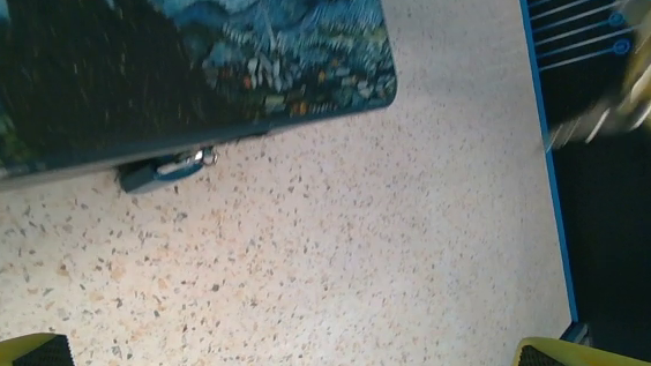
**Question:** Would cropping away the right half of the photo leave the padlock @ (170, 165) in it?
**Answer:** yes

**Question:** Would someone who claims the box @ (202, 22) lies right of the image centre be mistaken?
**Answer:** yes

